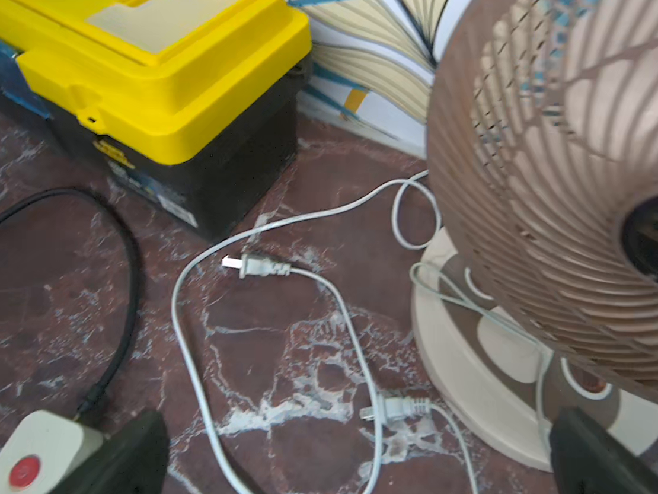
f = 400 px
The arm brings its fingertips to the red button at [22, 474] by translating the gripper 21.1 centimeters left, 16.5 centimeters down and 8.7 centimeters forward.
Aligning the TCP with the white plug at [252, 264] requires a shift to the left.
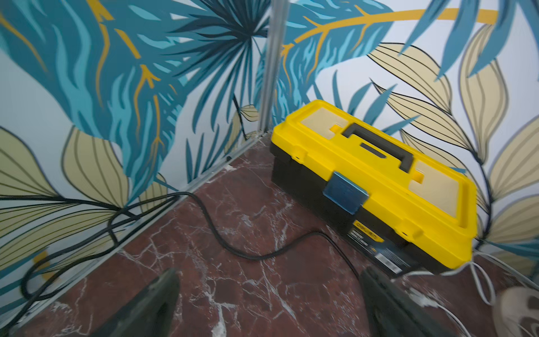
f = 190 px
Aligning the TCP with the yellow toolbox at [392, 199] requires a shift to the right.
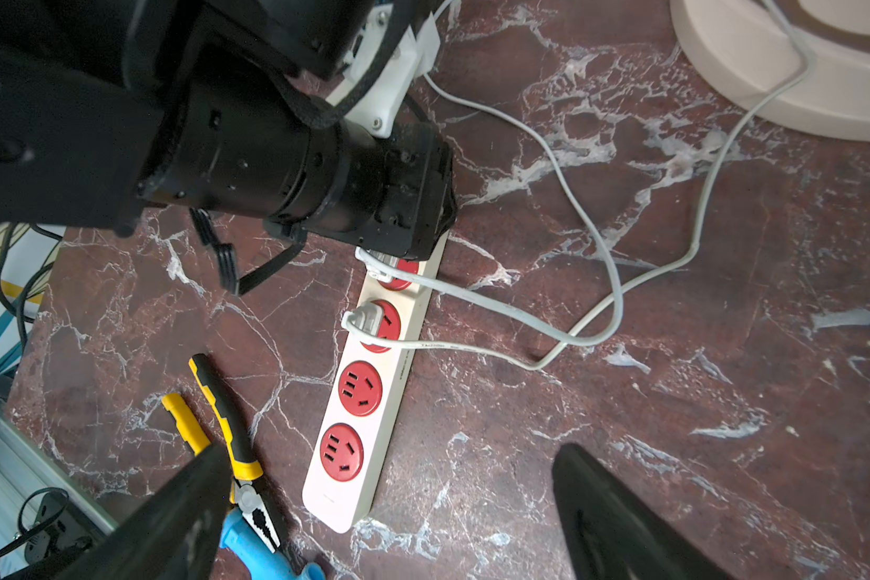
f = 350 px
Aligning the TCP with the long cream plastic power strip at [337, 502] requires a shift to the left.
